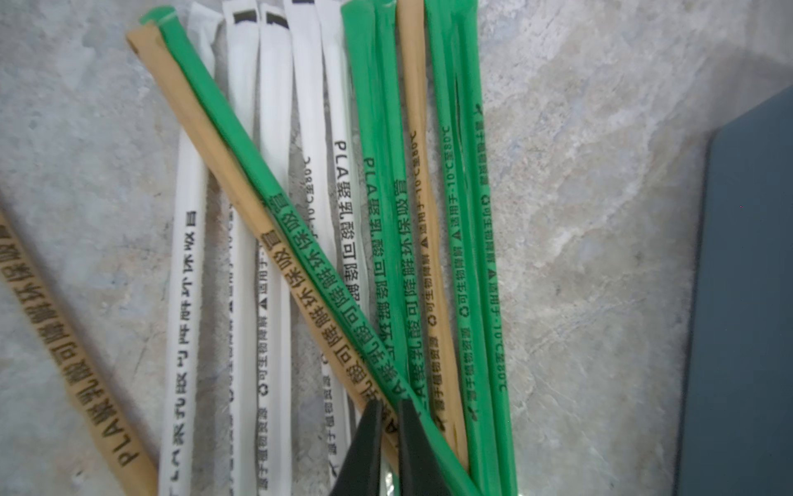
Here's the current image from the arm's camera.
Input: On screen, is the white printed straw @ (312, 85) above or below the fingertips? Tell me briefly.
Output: The white printed straw @ (312, 85) appears above the fingertips in the frame.
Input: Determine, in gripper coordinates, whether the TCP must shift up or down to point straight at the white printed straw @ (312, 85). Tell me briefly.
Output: It's up.
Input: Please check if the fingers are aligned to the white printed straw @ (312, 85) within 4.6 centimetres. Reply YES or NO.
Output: NO
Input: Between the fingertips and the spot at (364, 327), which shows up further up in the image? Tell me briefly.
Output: The spot at (364, 327) is further up in the image.
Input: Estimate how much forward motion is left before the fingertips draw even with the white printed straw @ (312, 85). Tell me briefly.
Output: About 6.7 centimetres along the axis.
